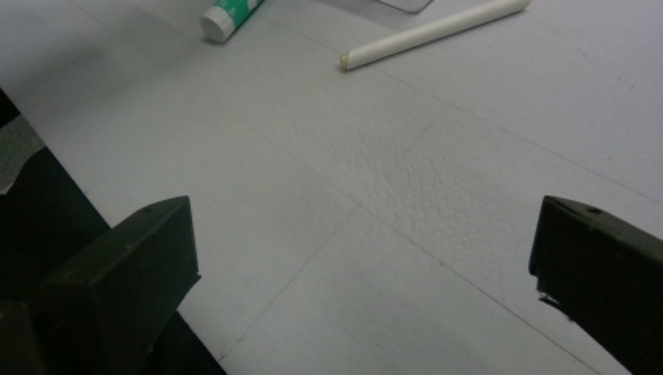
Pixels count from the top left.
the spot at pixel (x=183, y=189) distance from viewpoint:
0.22 metres.
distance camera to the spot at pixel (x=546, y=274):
0.09 metres.
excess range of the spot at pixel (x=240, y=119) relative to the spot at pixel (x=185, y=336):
0.07 metres.
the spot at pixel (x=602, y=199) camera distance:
0.18 metres.
